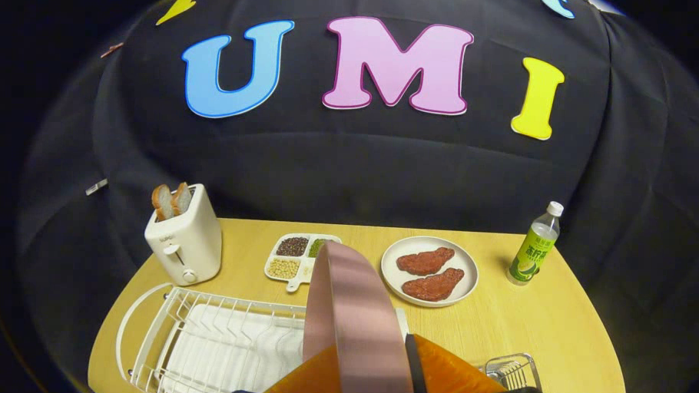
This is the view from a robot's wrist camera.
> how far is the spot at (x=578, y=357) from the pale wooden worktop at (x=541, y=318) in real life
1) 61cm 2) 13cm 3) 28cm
2)
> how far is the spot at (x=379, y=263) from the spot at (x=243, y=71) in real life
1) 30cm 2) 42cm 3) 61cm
3)
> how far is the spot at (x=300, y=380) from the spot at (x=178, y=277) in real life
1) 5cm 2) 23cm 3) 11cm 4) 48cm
4)
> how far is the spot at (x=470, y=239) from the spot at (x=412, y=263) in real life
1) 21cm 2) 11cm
1)
